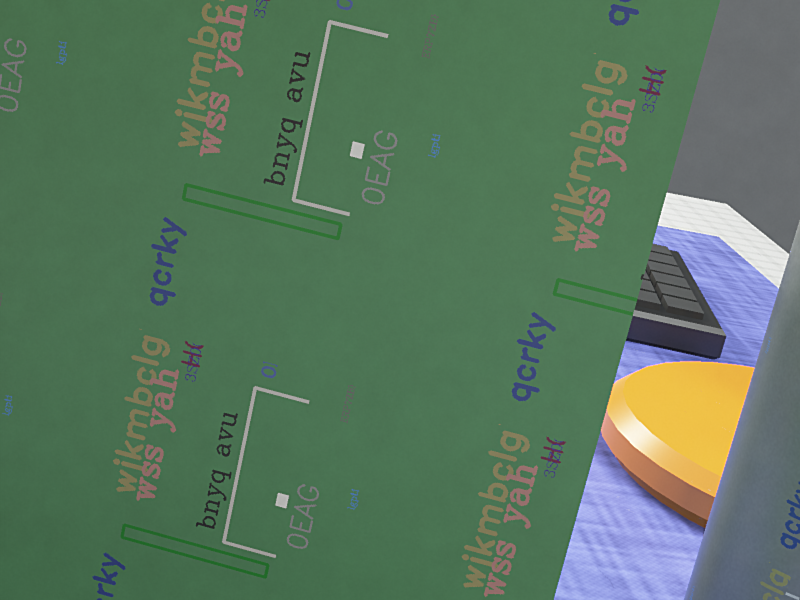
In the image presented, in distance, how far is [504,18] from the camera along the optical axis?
20.1cm

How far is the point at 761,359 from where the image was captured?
33.3 centimetres

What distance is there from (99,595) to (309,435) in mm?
43

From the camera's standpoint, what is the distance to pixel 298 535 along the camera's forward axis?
0.739 feet

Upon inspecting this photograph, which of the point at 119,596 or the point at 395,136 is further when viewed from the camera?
the point at 119,596

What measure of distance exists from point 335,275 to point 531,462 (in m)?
0.038

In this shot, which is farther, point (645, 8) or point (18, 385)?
point (18, 385)

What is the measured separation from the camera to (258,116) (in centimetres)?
21.0

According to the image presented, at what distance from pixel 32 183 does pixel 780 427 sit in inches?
6.86

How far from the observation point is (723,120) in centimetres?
332.6

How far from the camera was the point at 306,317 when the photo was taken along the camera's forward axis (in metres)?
0.216

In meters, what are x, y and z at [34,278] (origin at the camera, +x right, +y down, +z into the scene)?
(-0.053, -0.003, 0.221)

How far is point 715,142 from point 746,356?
2752 mm

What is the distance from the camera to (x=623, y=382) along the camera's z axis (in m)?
0.540

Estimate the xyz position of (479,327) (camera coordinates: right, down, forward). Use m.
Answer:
(0.011, 0.004, 0.213)

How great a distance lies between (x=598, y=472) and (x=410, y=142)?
0.311 m

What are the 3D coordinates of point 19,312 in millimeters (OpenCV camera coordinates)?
(-55, 2, 223)

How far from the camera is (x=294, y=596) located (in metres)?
0.228

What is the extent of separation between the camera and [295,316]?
0.216m

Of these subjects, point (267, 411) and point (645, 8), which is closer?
point (645, 8)

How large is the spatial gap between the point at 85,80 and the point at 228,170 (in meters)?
0.023
